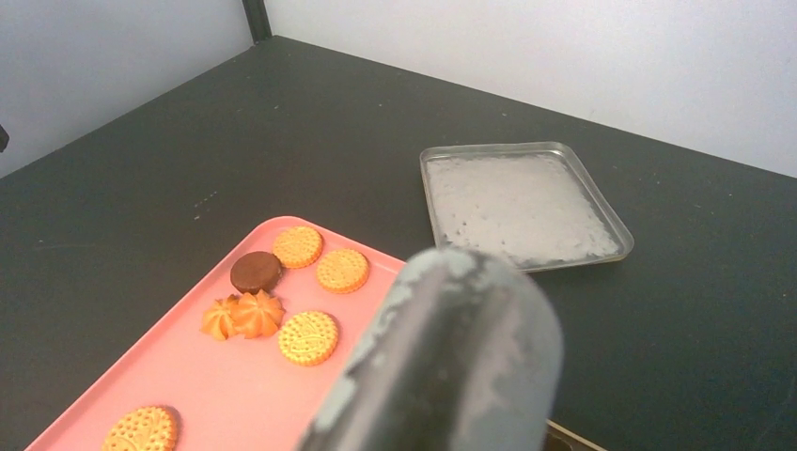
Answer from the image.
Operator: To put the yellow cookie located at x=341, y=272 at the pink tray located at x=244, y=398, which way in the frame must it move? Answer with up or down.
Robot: down
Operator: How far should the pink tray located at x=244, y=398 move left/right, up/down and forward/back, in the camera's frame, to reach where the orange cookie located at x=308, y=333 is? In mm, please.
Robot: right by 44 millimeters, then up by 44 millimeters, then forward by 24 millimeters
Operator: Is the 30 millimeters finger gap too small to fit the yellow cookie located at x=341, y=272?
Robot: yes
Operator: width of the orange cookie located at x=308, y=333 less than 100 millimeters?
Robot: yes
